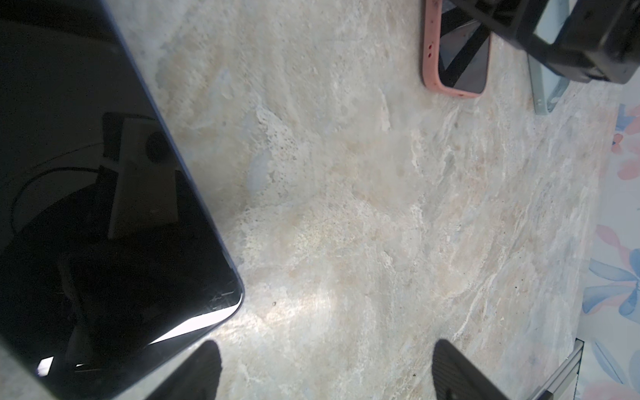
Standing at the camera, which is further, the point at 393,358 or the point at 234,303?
the point at 393,358

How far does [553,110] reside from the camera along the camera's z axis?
305 mm

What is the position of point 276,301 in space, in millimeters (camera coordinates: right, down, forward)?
(-24, 52, 140)

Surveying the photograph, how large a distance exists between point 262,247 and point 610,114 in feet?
2.08

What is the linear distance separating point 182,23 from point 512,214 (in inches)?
13.08

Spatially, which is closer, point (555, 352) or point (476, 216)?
point (476, 216)

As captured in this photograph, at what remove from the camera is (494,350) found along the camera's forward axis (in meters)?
0.30

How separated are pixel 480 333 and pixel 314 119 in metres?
0.29

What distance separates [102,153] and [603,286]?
83.3 cm

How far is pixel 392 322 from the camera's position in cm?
19.4

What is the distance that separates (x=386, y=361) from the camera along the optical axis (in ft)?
0.65

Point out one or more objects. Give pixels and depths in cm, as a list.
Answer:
- pink case (462, 50): 18.1 cm
- pale blue-green case (549, 90): 26.6 cm
- black phone (85, 210): 8.9 cm

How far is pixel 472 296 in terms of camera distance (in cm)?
25.7

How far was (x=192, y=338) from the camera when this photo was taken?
112 mm

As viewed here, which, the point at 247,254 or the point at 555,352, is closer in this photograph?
the point at 247,254

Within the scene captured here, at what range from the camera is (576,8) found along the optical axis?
0.11 m

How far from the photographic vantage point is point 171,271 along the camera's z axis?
104mm

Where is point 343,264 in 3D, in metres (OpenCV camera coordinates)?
(0.015, 0.038, 0.162)
